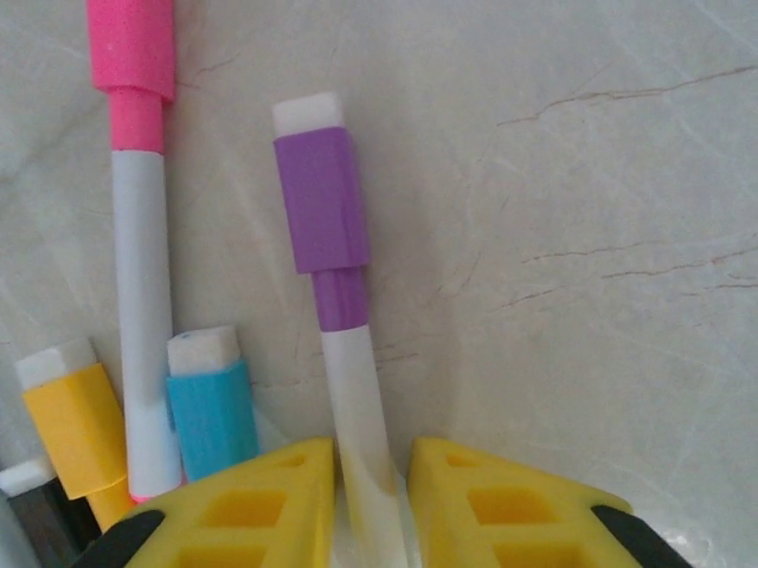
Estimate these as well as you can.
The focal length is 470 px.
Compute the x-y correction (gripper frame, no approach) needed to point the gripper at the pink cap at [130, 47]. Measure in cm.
4.3 to the left, 7.4 up
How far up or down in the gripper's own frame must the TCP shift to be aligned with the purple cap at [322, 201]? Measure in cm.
5.0 up
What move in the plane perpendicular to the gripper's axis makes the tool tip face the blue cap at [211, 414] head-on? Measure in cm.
3.1 to the left, 1.2 up
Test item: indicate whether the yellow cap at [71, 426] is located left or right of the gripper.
left
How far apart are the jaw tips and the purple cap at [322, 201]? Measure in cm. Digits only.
5.2
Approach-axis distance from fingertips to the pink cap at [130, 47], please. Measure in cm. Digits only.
2.3
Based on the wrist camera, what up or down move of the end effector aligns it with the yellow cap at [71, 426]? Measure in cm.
0.8 up
